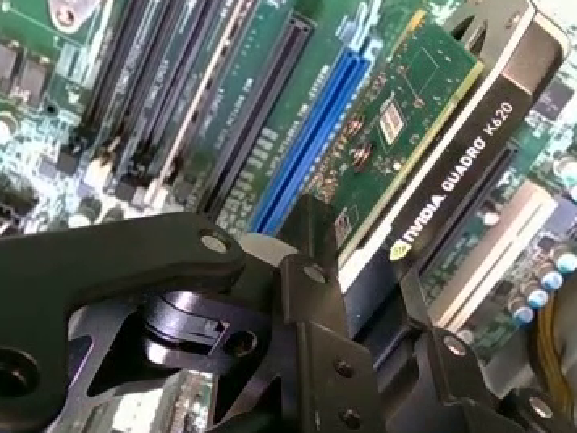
How far is the gpu at <427, 131> from me, looking through this camera? Roughly is fine. Reply in plain English. Depth: 12 centimeters.
How much distance lies between the spot at pixel <474, 412> and the gpu at <427, 131>, point to point? Roughly is fine. Reply in plain English. My estimate is 5 centimeters.
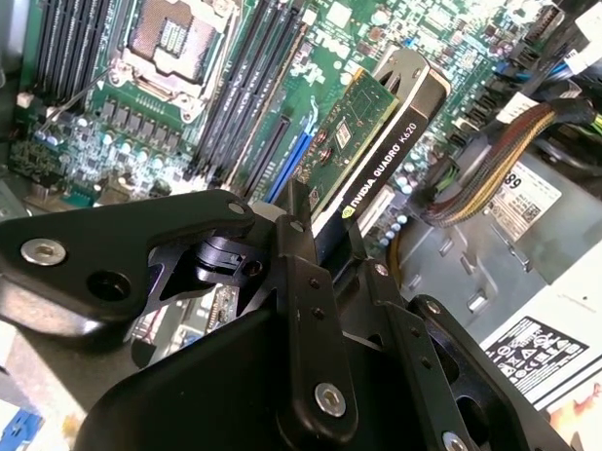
How far is the gpu at <365, 139> from me, looking through this camera? Roughly is fine. Reply in plain English. Depth: 13 centimeters.
How much distance lies between the gpu at <365, 139> and the spot at pixel <88, 22>, point to point? Roughly is fine. Reply in plain English. My estimate is 24 centimeters.
